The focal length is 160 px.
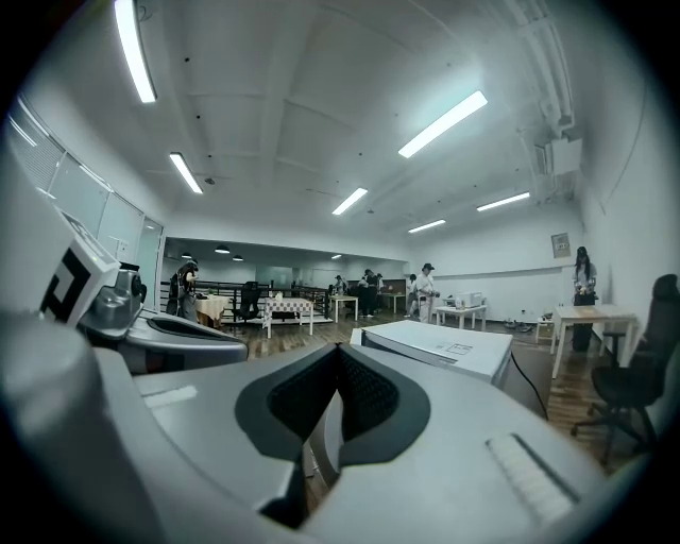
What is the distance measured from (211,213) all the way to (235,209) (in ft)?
2.147

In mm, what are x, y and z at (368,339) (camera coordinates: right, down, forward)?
(98, 257, 536)

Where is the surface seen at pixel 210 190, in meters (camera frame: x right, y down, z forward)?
(-3.541, -2.087, 3.446)

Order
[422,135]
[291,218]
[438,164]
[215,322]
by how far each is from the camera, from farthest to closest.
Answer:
[291,218]
[215,322]
[438,164]
[422,135]

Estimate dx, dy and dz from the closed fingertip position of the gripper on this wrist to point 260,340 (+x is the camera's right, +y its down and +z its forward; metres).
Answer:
(-1.503, 1.343, 2.607)

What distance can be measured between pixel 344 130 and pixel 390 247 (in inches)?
163.26

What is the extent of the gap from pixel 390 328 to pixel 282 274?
576.3 centimetres

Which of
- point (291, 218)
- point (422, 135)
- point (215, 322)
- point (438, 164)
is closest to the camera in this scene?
point (422, 135)

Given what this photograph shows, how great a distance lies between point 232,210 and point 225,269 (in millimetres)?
2540

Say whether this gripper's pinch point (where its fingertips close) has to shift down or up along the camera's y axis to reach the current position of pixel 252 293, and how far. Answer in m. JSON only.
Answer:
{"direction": "down", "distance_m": 0.517}

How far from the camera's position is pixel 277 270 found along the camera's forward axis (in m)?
5.743

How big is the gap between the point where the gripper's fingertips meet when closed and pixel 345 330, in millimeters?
3973

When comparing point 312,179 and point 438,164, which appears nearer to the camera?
point 438,164

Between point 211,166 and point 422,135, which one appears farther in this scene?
point 211,166

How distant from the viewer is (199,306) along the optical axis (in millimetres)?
2456

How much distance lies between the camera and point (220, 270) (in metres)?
5.150

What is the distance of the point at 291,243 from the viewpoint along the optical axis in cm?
431.5

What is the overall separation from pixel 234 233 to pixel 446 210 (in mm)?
5937

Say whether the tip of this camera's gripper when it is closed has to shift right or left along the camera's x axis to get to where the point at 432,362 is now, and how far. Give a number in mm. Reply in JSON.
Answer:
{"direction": "right", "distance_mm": 221}

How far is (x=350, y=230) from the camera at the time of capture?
16.559 ft

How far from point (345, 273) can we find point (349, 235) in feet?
6.076

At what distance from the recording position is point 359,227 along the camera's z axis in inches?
204.27

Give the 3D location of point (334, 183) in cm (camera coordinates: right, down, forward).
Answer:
(-15.3, -200.5, 359.2)

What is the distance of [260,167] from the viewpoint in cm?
297.1

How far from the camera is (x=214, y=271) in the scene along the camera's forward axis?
5.079 m

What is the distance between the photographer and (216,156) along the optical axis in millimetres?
2474

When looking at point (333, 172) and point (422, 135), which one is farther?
point (333, 172)
